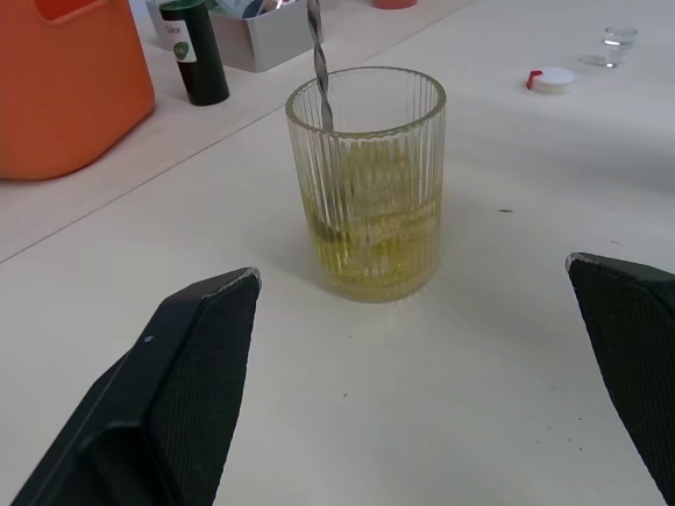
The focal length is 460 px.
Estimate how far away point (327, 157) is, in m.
0.183
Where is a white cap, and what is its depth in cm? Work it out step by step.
Location: (547, 79)
Endpoints: (529, 78), (573, 82)
Apparent size = √((573 − 529)² + (82 − 78)²) = 44 px
Real size ≈ 3.6 cm
Depth = focal length × real size / apparent size = 460 × 3.6 / 44 = 37.6 cm
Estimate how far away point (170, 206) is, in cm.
31.0
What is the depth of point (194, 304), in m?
0.073
